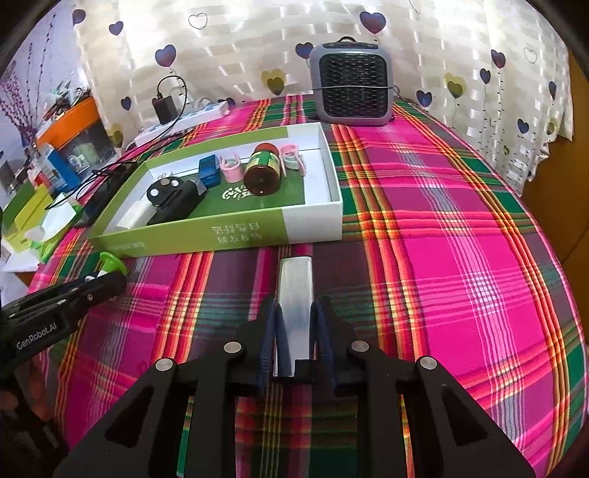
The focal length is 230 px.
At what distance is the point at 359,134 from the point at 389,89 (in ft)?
0.285

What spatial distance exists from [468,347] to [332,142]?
263mm

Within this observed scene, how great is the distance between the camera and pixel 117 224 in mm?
184

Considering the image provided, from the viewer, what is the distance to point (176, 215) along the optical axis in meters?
0.186

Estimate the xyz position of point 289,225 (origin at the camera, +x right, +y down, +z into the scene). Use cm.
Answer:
(-0.2, -1.4, 14.7)

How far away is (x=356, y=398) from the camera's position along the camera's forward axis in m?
0.093

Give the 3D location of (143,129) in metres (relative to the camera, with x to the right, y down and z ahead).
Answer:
(-0.459, -0.360, 0.517)

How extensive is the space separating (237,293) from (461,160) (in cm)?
30.2

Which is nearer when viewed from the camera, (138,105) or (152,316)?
(152,316)

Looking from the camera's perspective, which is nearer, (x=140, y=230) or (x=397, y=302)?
(x=397, y=302)

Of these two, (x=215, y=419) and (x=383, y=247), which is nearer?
(x=215, y=419)

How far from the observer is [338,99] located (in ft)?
0.861

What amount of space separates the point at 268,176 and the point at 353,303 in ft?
0.411

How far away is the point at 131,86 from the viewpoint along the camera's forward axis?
0.395 meters

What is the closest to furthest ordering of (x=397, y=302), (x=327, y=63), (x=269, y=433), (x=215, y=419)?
(x=215, y=419) → (x=269, y=433) → (x=397, y=302) → (x=327, y=63)

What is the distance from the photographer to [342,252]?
0.153 meters

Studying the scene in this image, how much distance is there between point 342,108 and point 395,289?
0.264m

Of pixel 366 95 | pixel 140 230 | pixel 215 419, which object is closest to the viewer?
pixel 215 419

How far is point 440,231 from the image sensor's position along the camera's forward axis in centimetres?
15.2

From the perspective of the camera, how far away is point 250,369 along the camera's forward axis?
70mm

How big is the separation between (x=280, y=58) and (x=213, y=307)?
1.802 feet

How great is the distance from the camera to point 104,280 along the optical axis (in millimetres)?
125

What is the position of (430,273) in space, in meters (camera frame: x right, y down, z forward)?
(0.093, 0.018, 0.132)
